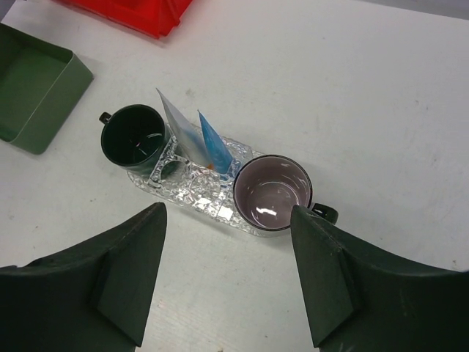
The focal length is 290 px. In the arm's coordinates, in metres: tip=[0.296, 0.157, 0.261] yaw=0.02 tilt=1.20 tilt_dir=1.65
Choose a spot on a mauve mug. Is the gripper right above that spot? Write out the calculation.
Mauve mug: at (272, 192)
Where the gripper would land: (260, 250)
Gap right in the image: about 0.021 m
Gap up in the image: about 0.077 m
Image right, in the arm's axes = (cos(yaw), sin(yaw)) = (cos(0.02), sin(0.02)) = (1.000, 0.020)
Image up, in the arm's axes = (-sin(yaw), cos(yaw)) = (-0.020, 1.000)
Move = gap right * image right + gap up * image up = 0.021 * (1.000, 0.020) + 0.077 * (-0.020, 1.000) = (0.019, 0.077) m
Target = tip + move = (0.296, 0.157) + (0.019, 0.077) = (0.315, 0.234) m
Distance to move = sqrt(0.019^2 + 0.077^2) = 0.079 m
Lined up (within 0.02 m)? 0.079 >= 0.02, so no
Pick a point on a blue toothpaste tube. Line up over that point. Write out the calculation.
Blue toothpaste tube: at (215, 143)
Where the gripper would land: (260, 250)
Gap right in the image: about -0.034 m
Gap up in the image: about 0.095 m
Image right, in the arm's axes = (cos(yaw), sin(yaw)) = (cos(0.02), sin(0.02)) = (1.000, 0.020)
Image up, in the arm's axes = (-sin(yaw), cos(yaw)) = (-0.020, 1.000)
Move = gap right * image right + gap up * image up = -0.034 * (1.000, 0.020) + 0.095 * (-0.020, 1.000) = (-0.036, 0.094) m
Target = tip + move = (0.296, 0.157) + (-0.036, 0.094) = (0.260, 0.251) m
Distance to move = sqrt((-0.036)^2 + 0.094^2) = 0.101 m
Already lined up (within 0.02 m)? 0.101 >= 0.02, so no
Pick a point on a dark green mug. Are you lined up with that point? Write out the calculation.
Dark green mug: at (134, 136)
Where the gripper would land: (260, 250)
Gap right in the image: about -0.184 m
Gap up in the image: about 0.168 m
Image right, in the arm's axes = (cos(yaw), sin(yaw)) = (cos(0.02), sin(0.02)) = (1.000, 0.020)
Image up, in the arm's axes = (-sin(yaw), cos(yaw)) = (-0.020, 1.000)
Move = gap right * image right + gap up * image up = -0.184 * (1.000, 0.020) + 0.168 * (-0.020, 1.000) = (-0.187, 0.164) m
Target = tip + move = (0.296, 0.157) + (-0.187, 0.164) = (0.109, 0.321) m
Distance to move = sqrt((-0.187)^2 + 0.164^2) = 0.249 m
Lined up (within 0.02 m)? 0.249 >= 0.02, so no
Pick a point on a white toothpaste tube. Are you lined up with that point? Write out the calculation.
White toothpaste tube: at (178, 132)
Where the gripper would land: (260, 250)
Gap right in the image: about -0.072 m
Gap up in the image: about 0.108 m
Image right, in the arm's axes = (cos(yaw), sin(yaw)) = (cos(0.02), sin(0.02)) = (1.000, 0.020)
Image up, in the arm's axes = (-sin(yaw), cos(yaw)) = (-0.020, 1.000)
Move = gap right * image right + gap up * image up = -0.072 * (1.000, 0.020) + 0.108 * (-0.020, 1.000) = (-0.074, 0.107) m
Target = tip + move = (0.296, 0.157) + (-0.074, 0.107) = (0.222, 0.264) m
Distance to move = sqrt((-0.074)^2 + 0.107^2) = 0.130 m
Lined up (within 0.02 m)? 0.130 >= 0.02, so no
